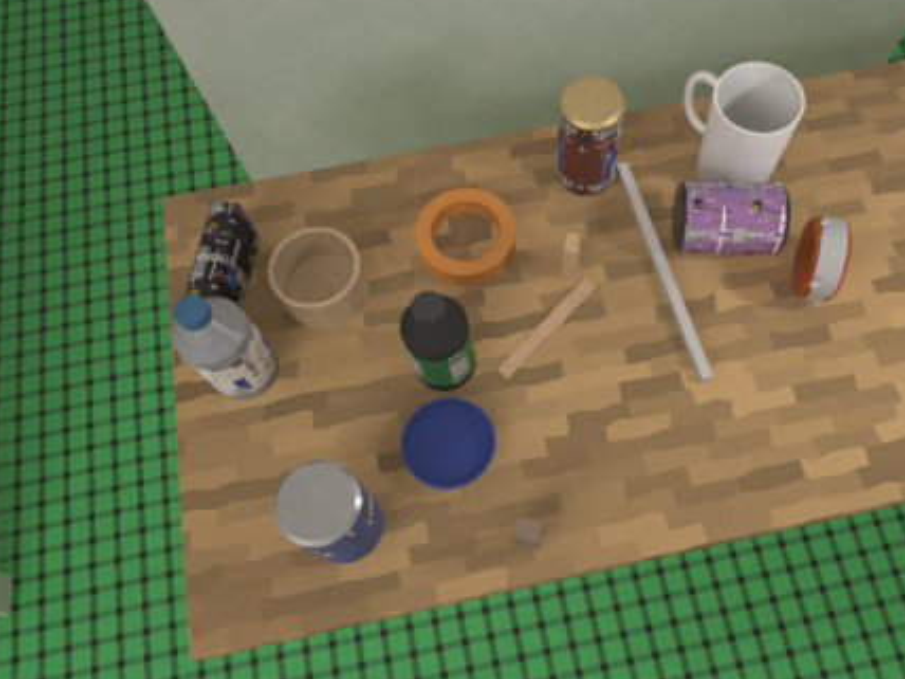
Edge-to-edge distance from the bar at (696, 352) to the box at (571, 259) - 7.8 cm
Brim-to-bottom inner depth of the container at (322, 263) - 4.5 cm
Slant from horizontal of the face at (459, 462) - 0°
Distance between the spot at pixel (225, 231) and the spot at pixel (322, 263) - 10.3 cm
